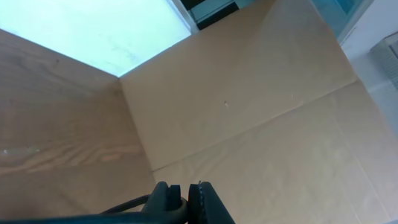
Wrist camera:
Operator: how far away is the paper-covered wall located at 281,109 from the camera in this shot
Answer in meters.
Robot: About 0.805 m from the camera.
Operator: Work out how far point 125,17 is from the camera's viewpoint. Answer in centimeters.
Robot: 69.2 cm or so.
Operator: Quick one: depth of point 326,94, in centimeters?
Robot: Point 326,94 sits about 77.3 cm away.
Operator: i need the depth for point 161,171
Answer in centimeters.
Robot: Approximately 90.8 cm.
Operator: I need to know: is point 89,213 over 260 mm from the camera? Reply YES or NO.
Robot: YES
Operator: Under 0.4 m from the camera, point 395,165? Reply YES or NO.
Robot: NO
